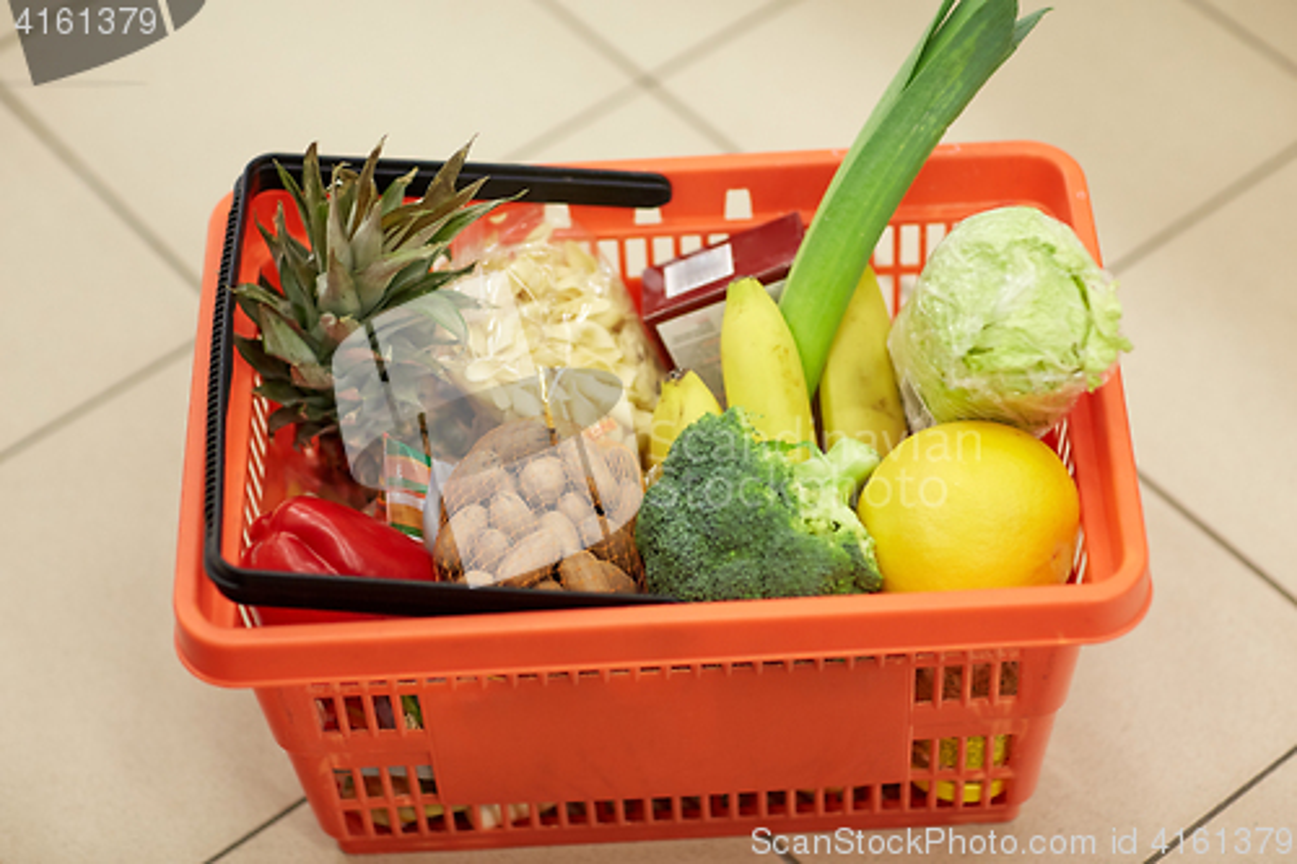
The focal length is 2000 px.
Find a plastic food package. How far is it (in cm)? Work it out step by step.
Location: (553, 328)
Endpoints: (470, 232), (647, 450)
Size in pixels = √((647 − 470)² + (450 − 232)²) = 281 px
Real size ≈ 14.9 cm
Distance = focal length × real size / size in pixels = 2000 × 14.9 / 281 = 106.0 cm
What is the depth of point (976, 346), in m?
0.94
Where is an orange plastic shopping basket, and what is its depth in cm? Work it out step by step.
Location: (680, 665)
Endpoints: (268, 720), (1140, 509)
Size in pixels = √((1140 − 268)² + (720 − 509)²) = 897 px
Real size ≈ 42.7 cm
Distance = focal length × real size / size in pixels = 2000 × 42.7 / 897 = 95.2 cm
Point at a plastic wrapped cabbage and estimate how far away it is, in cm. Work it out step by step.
Location: (1005, 325)
Endpoints: (906, 400), (1093, 260)
Size in pixels = √((1093 − 906)² + (400 − 260)²) = 234 px
Real size ≈ 11.0 cm
Distance = focal length × real size / size in pixels = 2000 × 11.0 / 234 = 94.0 cm
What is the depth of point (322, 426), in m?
1.03
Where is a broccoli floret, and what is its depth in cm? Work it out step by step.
Location: (756, 517)
Endpoints: (639, 512), (862, 525)
Size in pixels = √((862 − 639)² + (525 − 512)²) = 223 px
Real size ≈ 10.5 cm
Distance = focal length × real size / size in pixels = 2000 × 10.5 / 223 = 94.2 cm
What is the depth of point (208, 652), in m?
0.88
